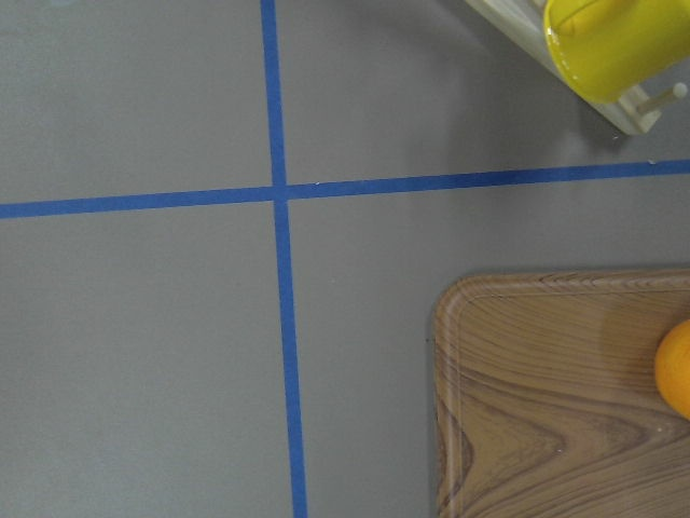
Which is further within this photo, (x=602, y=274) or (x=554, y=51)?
(x=602, y=274)

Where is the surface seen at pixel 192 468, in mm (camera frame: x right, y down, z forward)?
(-108, 147, 353)

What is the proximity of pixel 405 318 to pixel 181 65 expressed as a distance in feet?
0.781

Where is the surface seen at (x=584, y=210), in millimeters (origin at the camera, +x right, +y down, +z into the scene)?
(171, -36, 358)

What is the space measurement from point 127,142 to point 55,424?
20.4 cm

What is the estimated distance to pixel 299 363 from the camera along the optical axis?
35.4cm

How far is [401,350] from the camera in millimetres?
355

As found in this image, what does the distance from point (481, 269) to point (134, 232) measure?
24.6 centimetres

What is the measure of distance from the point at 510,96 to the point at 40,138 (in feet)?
1.089

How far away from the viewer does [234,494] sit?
35.4 cm

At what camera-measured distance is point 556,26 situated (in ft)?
0.886

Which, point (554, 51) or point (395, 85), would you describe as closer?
point (554, 51)

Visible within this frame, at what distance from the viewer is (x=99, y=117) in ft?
1.147

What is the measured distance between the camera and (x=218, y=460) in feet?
1.159

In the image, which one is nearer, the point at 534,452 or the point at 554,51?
the point at 554,51

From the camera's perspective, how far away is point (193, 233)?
352 millimetres

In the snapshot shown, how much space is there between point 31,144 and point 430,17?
294mm

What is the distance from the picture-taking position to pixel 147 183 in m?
0.351

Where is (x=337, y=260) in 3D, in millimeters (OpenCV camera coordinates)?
(-5, 0, 354)

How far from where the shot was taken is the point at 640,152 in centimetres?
35.8

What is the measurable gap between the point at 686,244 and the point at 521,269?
0.399 feet
